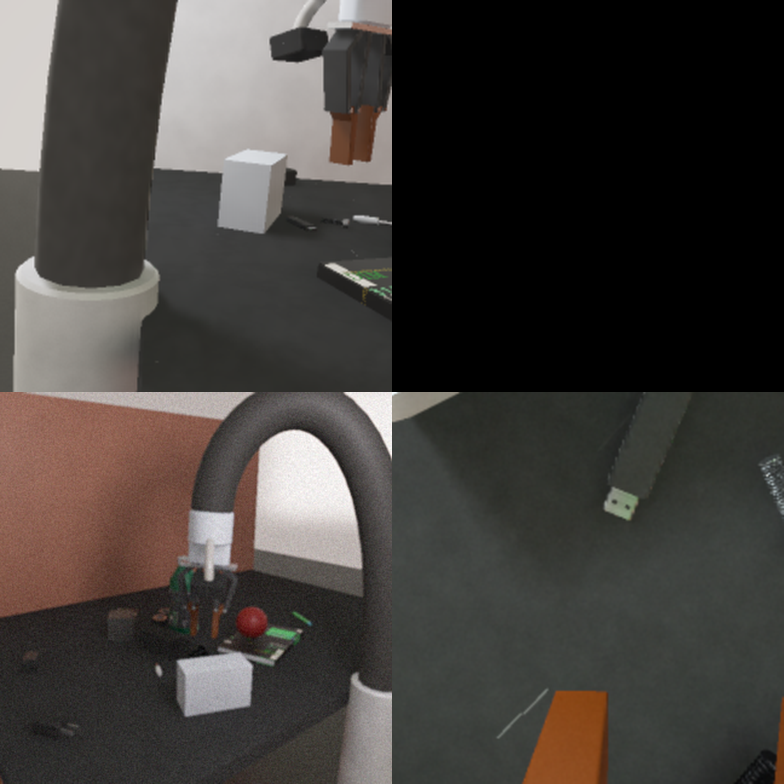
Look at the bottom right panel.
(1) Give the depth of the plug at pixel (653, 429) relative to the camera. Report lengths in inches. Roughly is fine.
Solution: 6 in
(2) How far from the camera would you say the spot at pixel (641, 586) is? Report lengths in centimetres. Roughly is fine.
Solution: 18 cm
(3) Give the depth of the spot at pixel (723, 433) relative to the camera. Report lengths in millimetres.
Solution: 167 mm
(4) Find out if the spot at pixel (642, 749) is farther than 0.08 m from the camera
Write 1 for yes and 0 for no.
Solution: 1
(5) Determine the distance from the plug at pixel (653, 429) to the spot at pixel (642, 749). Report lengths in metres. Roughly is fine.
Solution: 0.10 m
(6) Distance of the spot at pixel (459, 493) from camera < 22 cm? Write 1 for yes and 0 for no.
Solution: 1
